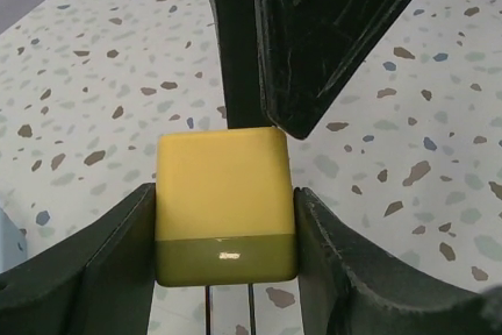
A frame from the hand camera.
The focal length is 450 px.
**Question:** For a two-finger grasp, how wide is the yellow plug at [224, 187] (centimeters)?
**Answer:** 4.0 centimeters, roughly.

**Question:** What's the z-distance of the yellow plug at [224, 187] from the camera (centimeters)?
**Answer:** It's 13.0 centimeters away.

